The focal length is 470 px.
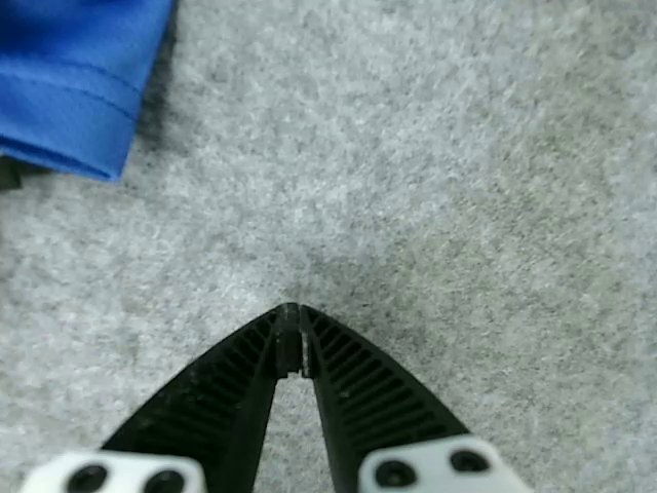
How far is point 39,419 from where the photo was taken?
142mm

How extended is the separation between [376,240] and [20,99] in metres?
0.10

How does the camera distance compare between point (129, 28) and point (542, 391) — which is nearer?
point (129, 28)

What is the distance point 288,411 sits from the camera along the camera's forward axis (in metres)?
0.15

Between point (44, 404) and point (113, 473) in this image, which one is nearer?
point (113, 473)

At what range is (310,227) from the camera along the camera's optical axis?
13.9 cm

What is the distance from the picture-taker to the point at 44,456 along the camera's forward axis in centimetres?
14.8

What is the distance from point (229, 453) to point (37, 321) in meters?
0.09

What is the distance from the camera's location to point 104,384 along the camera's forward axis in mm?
143

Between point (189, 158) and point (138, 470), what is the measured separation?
83mm

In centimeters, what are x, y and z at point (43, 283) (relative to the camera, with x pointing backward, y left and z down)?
(-13.3, 7.8, 1.2)

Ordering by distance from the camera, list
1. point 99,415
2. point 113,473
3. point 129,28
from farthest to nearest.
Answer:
point 99,415 → point 129,28 → point 113,473

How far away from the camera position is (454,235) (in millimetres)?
142

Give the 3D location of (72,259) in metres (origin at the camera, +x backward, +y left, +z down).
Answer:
(-0.132, 0.069, 0.005)

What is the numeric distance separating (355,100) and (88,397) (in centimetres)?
12.0

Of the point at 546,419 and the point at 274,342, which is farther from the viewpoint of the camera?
the point at 546,419

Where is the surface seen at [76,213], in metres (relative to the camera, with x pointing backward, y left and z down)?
(-0.131, 0.067, -0.008)

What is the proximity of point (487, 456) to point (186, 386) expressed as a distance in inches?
2.28

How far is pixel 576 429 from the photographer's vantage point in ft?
0.52

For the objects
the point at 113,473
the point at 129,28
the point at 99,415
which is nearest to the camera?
the point at 113,473

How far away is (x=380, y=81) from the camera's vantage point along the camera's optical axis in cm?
13.2

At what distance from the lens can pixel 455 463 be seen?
0.246 feet

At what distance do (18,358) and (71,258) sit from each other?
0.117 feet
